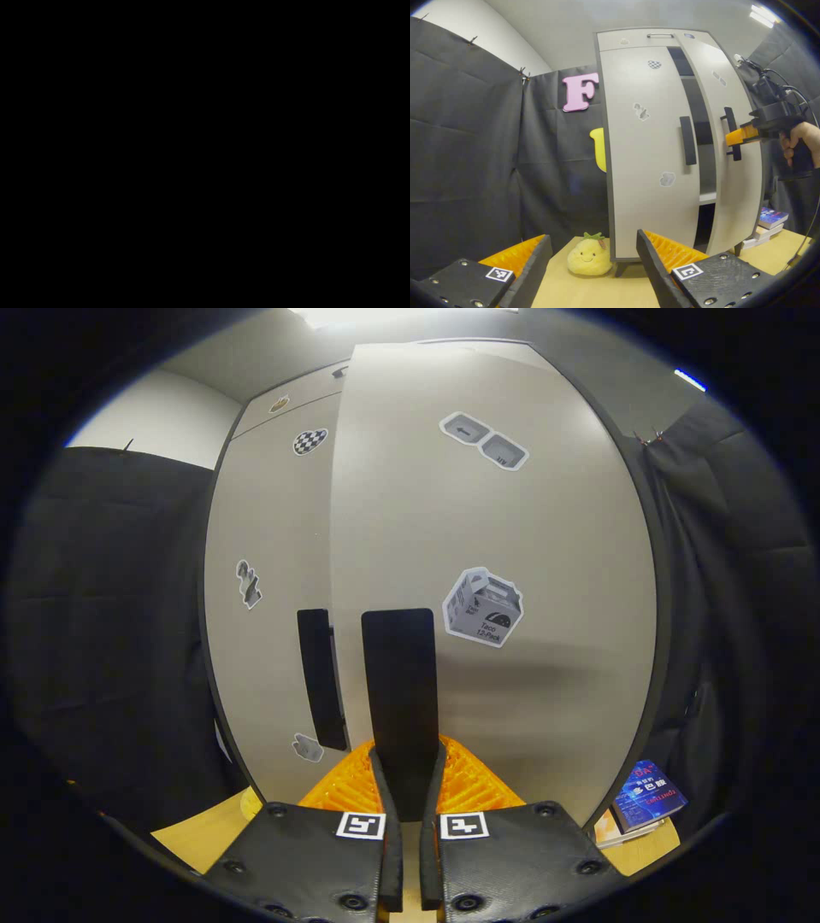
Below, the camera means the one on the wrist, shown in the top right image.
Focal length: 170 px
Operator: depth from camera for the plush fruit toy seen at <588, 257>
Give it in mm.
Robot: Approx. 512 mm
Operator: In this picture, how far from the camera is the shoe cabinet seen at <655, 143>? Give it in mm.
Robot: Approx. 487 mm
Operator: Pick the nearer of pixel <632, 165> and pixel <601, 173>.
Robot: Pixel <632, 165>
